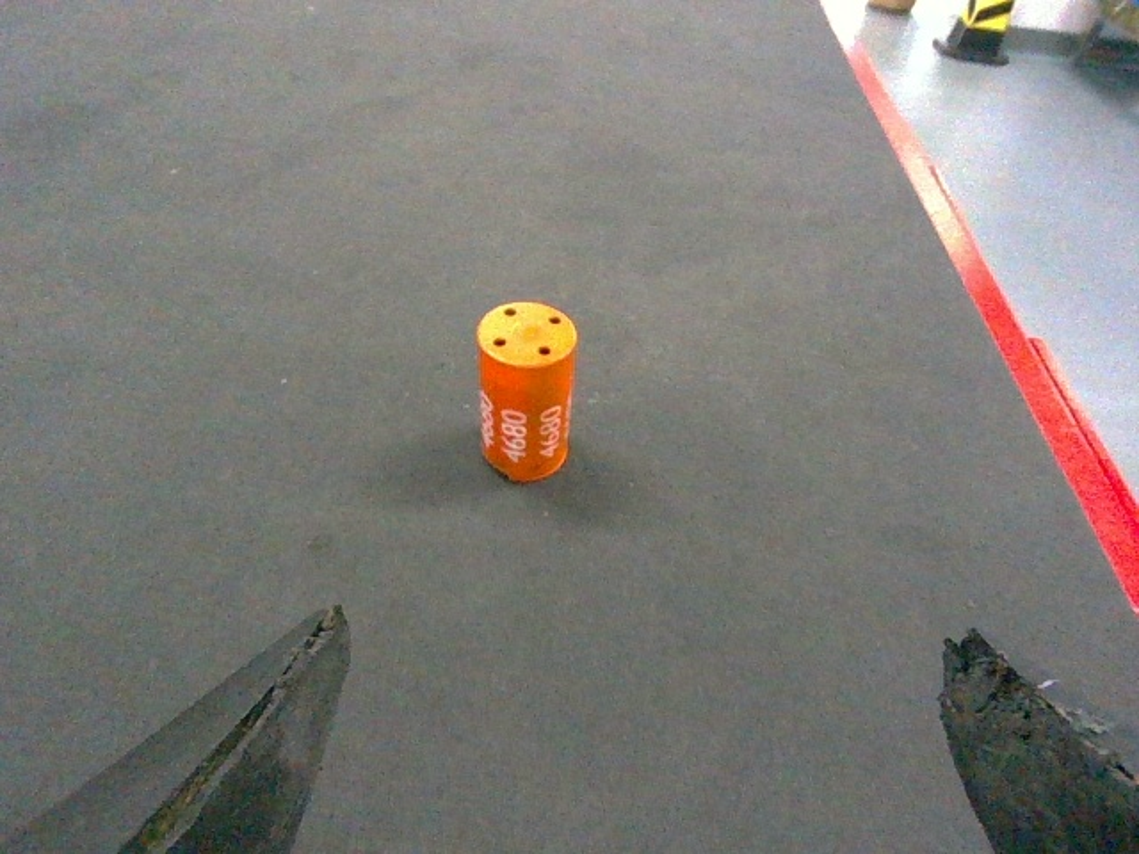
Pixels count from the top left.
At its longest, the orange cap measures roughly 8.9 cm.
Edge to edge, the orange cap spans 4.2 cm.
